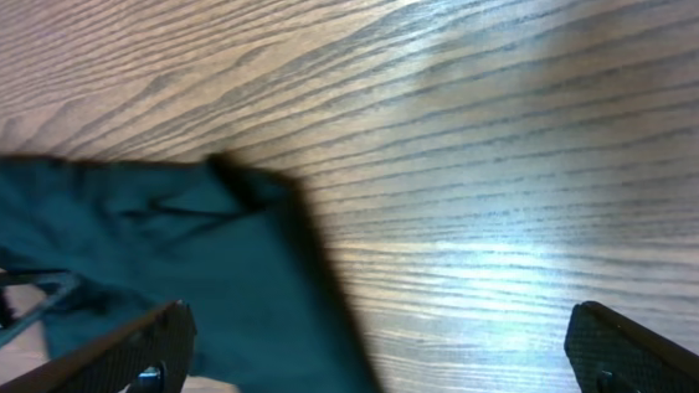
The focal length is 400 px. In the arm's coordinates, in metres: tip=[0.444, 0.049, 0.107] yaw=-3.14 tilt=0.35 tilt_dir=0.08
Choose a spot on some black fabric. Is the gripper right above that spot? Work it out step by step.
Black fabric: pixel (191, 232)
Where the gripper would land: (463, 150)
Gap right in the picture ≈ -0.173 m
Gap up in the picture ≈ -0.082 m
Picture right, in the arm's axes = (cos(yaw), sin(yaw)) = (cos(-3.14), sin(-3.14)) = (-1.000, -0.002)
Picture up, in the arm's axes = (-sin(yaw), cos(yaw)) = (0.002, -1.000)
Move = gap right × picture right + gap up × picture up = -0.173 × (-1.000, -0.002) + (-0.082) × (0.002, -1.000) = (0.173, 0.082) m
Goal = tip + move = (0.444, 0.049) + (0.173, 0.082) = (0.617, 0.131) m
Distance to move = √(0.173² + 0.082²) = 0.191 m
Lined up (within 0.02 m)? 0.191 ≥ 0.02, so no
